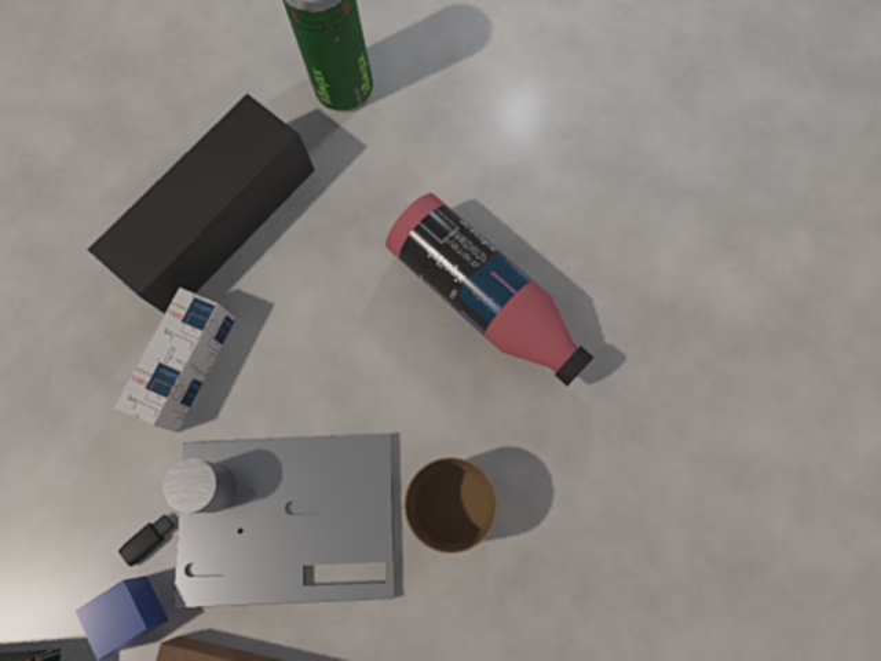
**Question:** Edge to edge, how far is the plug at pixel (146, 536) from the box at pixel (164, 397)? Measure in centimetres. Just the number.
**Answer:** 6.2

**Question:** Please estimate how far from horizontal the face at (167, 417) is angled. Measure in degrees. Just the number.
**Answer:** 89

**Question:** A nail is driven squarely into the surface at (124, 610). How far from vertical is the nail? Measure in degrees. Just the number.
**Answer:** 0

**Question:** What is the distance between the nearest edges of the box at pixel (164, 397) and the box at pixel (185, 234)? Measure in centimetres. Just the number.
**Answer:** 0.9

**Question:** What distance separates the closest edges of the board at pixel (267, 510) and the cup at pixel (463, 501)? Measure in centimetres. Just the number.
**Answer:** 1.6

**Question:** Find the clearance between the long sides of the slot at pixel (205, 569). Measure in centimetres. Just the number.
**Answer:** 1.0

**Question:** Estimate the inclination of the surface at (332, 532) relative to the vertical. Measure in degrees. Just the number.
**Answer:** 90

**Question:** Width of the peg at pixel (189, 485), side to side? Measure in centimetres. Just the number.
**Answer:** 3.6

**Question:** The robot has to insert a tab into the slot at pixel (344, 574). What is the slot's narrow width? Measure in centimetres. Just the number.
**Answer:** 1.4

